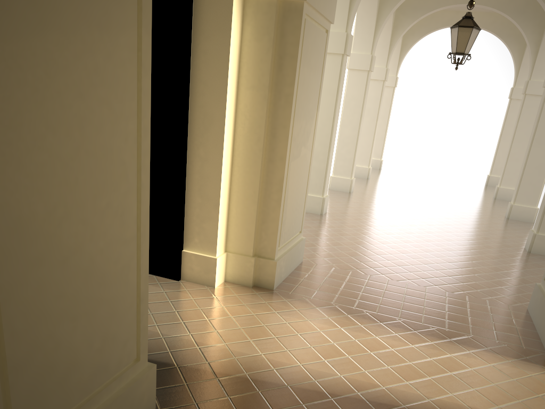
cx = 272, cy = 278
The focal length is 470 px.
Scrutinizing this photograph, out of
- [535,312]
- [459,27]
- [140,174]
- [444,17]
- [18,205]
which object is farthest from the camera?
[444,17]

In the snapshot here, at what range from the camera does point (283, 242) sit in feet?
21.9

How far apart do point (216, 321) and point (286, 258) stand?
5.95 feet

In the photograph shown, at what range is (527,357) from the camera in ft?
17.9

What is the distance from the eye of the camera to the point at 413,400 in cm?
439

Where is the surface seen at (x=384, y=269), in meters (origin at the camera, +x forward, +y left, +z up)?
(7.94, -1.90, 0.16)

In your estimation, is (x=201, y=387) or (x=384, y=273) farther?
(x=384, y=273)

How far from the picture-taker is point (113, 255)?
2.97 meters

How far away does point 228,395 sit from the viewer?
13.6ft

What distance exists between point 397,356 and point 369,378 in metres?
0.67

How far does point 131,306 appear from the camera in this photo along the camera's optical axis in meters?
3.30

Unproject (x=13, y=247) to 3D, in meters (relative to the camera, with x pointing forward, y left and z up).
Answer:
(2.22, 1.23, 0.15)

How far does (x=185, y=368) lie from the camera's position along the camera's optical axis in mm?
4475

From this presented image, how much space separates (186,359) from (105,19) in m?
3.07

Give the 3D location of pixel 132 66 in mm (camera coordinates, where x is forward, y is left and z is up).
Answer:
(2754, 829, 1252)

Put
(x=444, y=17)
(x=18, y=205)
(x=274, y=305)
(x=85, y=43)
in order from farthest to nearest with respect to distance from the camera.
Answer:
(x=444, y=17) → (x=274, y=305) → (x=85, y=43) → (x=18, y=205)

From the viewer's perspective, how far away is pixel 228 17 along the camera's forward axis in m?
5.30

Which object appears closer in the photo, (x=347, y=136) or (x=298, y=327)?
(x=298, y=327)

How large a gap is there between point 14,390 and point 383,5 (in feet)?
46.2

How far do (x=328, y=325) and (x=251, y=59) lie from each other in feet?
11.0

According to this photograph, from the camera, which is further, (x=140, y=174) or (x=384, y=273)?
(x=384, y=273)

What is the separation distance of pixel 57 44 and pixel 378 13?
1320cm

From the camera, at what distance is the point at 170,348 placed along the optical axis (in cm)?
480
